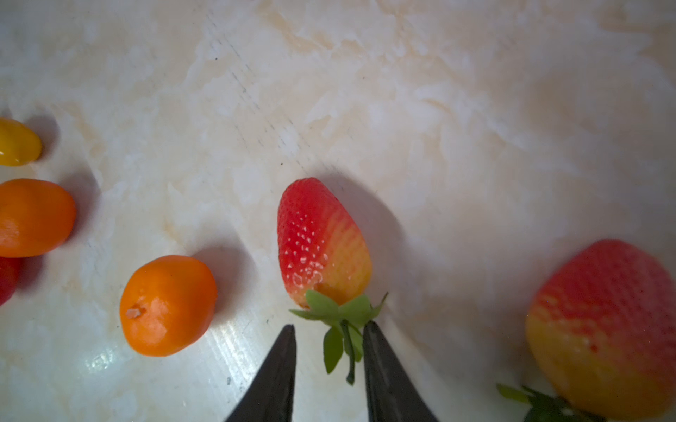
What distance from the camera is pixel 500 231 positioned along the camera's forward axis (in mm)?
111

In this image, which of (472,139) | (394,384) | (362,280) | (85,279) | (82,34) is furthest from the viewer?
(82,34)

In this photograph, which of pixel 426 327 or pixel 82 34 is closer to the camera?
pixel 426 327

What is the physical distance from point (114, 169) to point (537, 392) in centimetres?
24.6

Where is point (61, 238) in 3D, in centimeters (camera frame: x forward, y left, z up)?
(14.3, 16.1, -2.2)

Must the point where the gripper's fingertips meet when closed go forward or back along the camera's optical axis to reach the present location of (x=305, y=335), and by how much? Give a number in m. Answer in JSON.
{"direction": "forward", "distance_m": 0.025}

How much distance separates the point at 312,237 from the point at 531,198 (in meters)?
0.104

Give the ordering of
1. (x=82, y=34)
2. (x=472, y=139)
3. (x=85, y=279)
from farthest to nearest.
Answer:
(x=82, y=34), (x=85, y=279), (x=472, y=139)

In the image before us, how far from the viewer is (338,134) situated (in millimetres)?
131

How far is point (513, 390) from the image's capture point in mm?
97

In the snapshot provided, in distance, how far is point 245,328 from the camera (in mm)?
125

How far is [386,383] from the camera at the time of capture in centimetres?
6.4

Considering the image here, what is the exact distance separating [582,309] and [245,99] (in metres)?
0.176

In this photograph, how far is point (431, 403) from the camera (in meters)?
0.107

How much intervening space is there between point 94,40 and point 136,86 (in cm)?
5.5

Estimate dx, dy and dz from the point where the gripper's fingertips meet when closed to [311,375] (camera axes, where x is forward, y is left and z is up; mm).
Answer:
(22, 7, -31)

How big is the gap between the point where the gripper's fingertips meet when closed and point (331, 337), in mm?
5

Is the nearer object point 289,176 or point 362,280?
point 362,280

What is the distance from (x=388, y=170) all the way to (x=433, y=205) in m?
0.027

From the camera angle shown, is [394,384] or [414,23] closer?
[394,384]

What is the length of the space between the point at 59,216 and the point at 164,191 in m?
0.060

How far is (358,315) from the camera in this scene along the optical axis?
9.1 cm

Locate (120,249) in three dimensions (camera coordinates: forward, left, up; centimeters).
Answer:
(14.4, 12.6, -2.8)

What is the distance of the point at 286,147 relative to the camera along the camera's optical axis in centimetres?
13.5

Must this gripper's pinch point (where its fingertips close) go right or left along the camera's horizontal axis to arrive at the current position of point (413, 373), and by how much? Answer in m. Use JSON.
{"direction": "right", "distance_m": 0.041}

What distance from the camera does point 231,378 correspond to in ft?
0.403

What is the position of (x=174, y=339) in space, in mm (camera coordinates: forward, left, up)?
(103, 67, -57)
